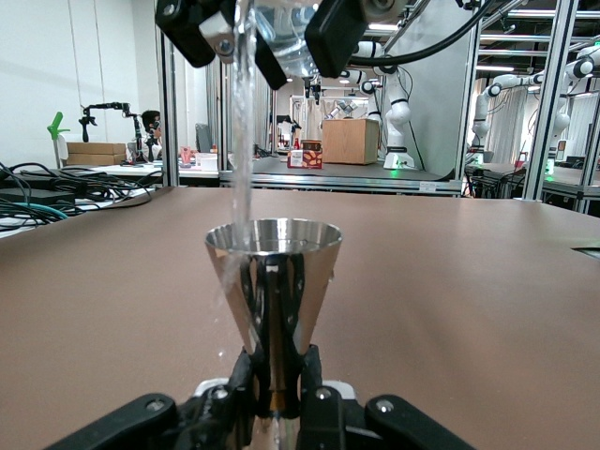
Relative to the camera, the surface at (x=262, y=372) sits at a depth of 5.1 inches.
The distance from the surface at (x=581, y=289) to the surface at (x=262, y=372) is 18.4 inches.
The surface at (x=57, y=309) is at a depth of 13.4 inches.
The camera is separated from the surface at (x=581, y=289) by 17.1 inches.
